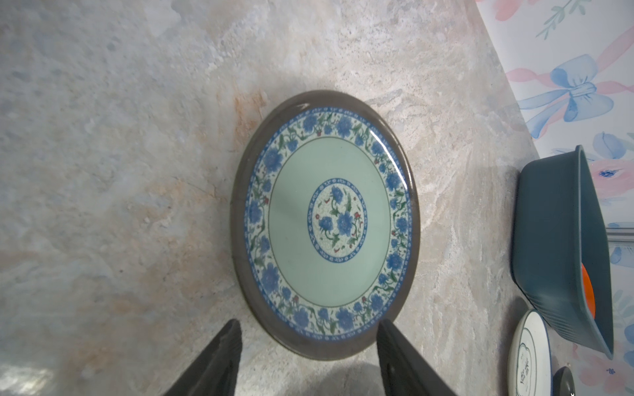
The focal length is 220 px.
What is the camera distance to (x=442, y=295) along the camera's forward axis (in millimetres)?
226

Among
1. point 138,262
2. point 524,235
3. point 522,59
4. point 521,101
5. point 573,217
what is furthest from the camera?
point 521,101

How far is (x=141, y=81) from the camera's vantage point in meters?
0.098

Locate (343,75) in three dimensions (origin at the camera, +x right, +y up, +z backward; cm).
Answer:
(2.4, 9.0, -16.9)

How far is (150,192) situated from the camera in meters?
0.097

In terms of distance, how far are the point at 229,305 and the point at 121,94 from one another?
101mm

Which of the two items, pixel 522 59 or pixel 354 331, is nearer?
pixel 354 331

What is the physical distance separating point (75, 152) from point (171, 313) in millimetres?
72

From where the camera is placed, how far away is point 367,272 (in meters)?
0.165

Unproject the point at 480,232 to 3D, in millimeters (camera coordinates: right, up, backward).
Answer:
(220, -38, -288)

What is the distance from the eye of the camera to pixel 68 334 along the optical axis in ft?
0.265

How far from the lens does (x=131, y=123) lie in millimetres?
95

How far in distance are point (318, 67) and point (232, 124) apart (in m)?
0.077

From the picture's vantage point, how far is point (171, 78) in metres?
0.104

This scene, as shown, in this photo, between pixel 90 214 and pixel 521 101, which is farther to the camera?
pixel 521 101

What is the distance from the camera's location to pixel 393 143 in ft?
0.559

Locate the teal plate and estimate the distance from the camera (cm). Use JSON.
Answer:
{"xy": [326, 219], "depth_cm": 14.6}

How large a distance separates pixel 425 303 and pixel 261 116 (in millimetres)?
208
